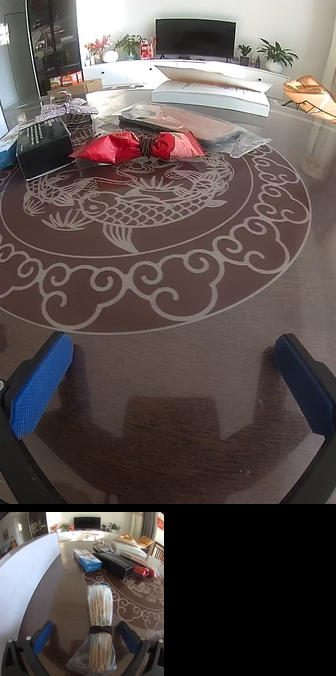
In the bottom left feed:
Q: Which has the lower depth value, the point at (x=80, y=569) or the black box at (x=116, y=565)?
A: The black box at (x=116, y=565).
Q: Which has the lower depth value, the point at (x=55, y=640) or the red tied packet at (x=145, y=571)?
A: The point at (x=55, y=640).
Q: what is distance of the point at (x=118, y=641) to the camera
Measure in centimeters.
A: 9.0 cm.
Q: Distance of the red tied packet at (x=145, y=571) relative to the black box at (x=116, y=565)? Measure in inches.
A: 4.4 in.
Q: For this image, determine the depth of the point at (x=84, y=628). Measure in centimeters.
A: 10.8 cm.
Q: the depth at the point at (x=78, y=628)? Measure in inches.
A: 4.3 in.
